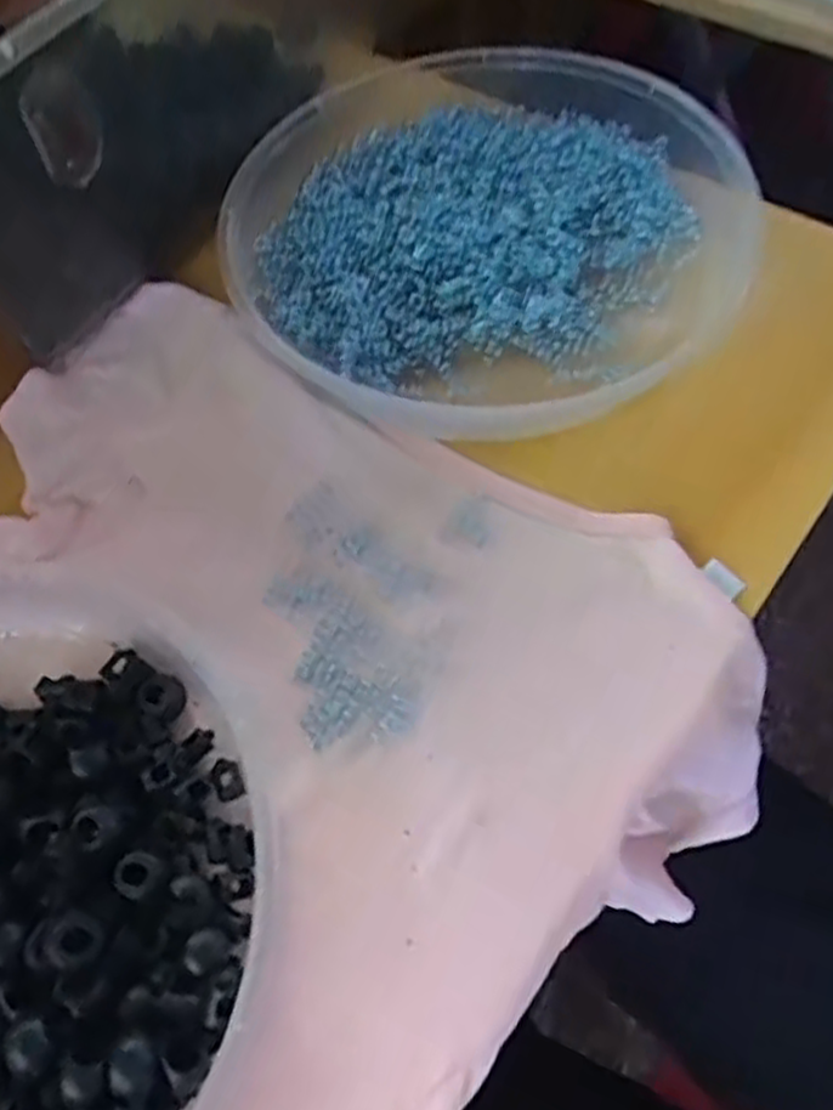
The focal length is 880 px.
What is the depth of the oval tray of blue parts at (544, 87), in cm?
41.5
